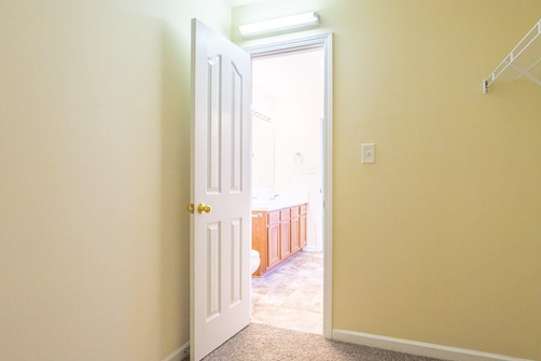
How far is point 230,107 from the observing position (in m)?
2.18

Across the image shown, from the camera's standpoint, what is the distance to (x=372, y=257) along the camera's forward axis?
6.67 ft

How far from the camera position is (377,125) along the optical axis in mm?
2050

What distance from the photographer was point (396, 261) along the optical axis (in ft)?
6.46

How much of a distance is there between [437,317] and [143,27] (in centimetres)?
231

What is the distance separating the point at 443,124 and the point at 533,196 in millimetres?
624

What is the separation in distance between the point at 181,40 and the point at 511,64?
1.70m

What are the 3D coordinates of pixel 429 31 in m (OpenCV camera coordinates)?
(0.97, -0.90, 1.95)

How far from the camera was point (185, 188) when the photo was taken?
2009mm

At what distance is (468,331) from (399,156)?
3.66 ft

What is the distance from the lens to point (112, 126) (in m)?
1.51

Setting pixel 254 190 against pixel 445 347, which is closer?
pixel 445 347

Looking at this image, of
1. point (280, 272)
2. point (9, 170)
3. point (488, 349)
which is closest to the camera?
point (9, 170)

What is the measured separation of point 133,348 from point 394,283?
5.04ft

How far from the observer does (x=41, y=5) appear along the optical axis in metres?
1.24

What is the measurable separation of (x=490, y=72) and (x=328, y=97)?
3.10 feet

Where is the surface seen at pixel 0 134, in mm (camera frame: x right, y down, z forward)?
(-880, -148, 1100)

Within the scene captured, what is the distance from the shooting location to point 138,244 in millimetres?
1635

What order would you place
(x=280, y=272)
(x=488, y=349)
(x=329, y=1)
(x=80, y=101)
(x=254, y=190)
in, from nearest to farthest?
(x=80, y=101), (x=488, y=349), (x=329, y=1), (x=280, y=272), (x=254, y=190)

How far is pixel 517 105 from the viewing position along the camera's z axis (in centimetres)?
174

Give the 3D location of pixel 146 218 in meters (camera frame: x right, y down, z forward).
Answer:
(-0.64, 0.20, 1.69)

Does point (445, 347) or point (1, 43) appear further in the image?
point (445, 347)

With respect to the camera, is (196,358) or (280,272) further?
(280,272)
